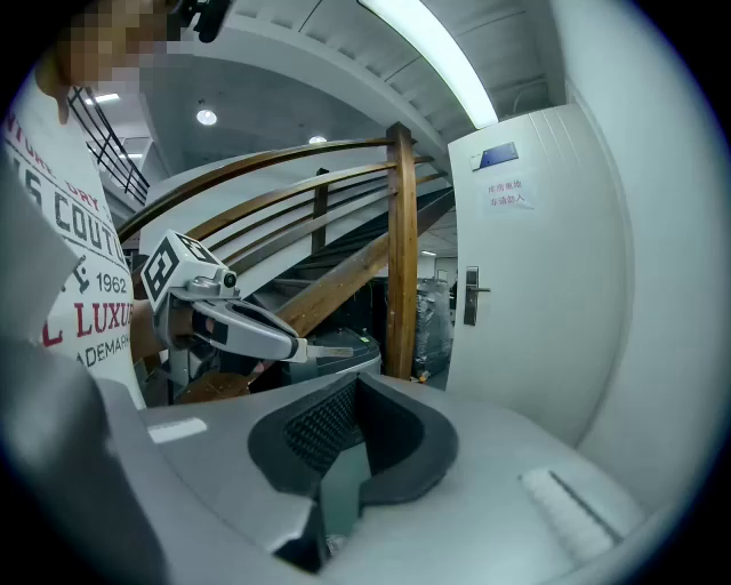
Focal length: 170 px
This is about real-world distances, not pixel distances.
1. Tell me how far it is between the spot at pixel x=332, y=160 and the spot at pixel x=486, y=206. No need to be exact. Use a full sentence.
distance from the spot at pixel x=332, y=160 to the spot at pixel x=486, y=206 is roughly 241 centimetres
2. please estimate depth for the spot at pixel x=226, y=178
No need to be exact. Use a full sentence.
The spot at pixel x=226, y=178 has a depth from the camera of 52 centimetres.
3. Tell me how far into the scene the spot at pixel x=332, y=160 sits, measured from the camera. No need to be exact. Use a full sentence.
The scene depth at the spot at pixel x=332, y=160 is 228 centimetres.
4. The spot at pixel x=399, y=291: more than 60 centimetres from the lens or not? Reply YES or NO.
YES
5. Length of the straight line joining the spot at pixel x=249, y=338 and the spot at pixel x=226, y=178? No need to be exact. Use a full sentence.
Between the spot at pixel x=249, y=338 and the spot at pixel x=226, y=178, the distance is 78 centimetres.
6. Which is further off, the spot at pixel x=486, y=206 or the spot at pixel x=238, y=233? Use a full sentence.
Depth comparison of the spot at pixel x=486, y=206 and the spot at pixel x=238, y=233: the farther is the spot at pixel x=238, y=233.
